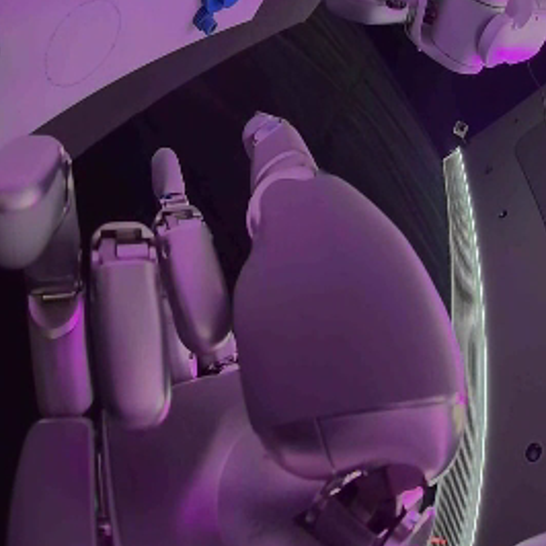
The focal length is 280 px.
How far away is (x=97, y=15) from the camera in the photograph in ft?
0.391

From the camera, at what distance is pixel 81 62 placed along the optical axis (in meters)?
0.139

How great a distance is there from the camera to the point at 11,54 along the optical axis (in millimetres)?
83

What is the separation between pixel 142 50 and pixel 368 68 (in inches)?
82.43

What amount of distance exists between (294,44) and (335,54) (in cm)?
40.4

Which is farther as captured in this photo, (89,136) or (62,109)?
(89,136)

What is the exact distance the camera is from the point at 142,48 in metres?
0.192

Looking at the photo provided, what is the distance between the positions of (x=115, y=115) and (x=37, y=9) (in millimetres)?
190

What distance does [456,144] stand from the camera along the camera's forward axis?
224.1 cm

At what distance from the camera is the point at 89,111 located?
205 mm

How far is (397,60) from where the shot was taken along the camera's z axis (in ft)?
6.501

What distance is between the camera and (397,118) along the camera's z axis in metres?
1.977

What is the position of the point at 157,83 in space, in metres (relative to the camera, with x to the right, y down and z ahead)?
(-0.142, -0.185, 0.284)

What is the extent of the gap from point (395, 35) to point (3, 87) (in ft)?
8.670

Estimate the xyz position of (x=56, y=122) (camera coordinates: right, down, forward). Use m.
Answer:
(-0.181, -0.095, 0.169)

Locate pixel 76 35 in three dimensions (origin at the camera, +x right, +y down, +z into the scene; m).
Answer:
(-0.124, -0.117, 0.117)

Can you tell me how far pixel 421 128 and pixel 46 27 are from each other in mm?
2844

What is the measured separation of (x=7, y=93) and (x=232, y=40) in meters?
0.370

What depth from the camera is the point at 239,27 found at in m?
0.354
